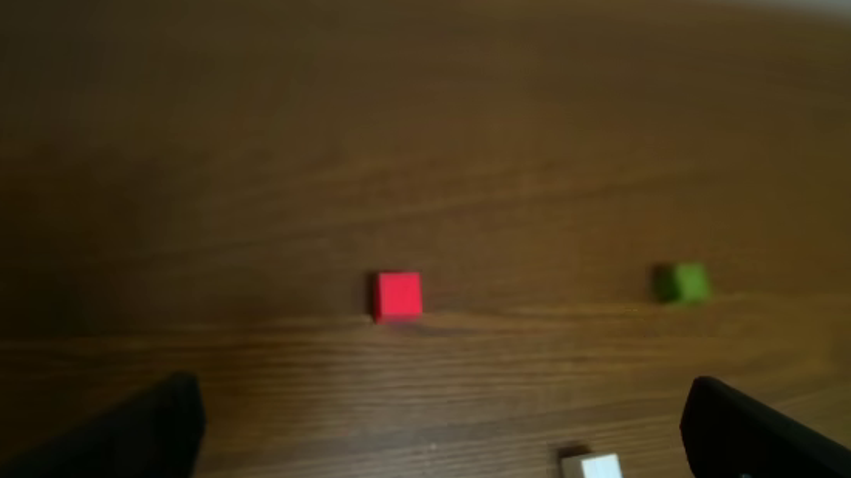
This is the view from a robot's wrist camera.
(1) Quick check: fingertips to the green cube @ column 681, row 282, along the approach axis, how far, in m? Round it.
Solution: 0.27 metres.
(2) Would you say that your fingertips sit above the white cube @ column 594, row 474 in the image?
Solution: Yes.
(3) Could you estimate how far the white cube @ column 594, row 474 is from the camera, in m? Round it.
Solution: 0.31 metres.
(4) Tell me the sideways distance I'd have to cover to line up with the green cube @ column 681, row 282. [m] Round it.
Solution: Right 0.17 metres.
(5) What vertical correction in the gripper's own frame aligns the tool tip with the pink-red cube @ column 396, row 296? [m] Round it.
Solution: Down 0.11 metres.
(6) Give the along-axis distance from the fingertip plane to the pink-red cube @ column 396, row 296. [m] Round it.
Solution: 0.19 metres.
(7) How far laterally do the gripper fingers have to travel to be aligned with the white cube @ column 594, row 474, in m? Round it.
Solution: Right 0.09 metres.
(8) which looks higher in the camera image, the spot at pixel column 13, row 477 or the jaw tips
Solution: The jaw tips.
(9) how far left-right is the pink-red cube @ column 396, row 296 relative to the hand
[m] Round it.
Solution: Left 0.04 metres.
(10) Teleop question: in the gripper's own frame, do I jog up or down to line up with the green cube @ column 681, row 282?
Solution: Down.
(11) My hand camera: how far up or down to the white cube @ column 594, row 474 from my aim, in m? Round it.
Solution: Down 0.21 metres.
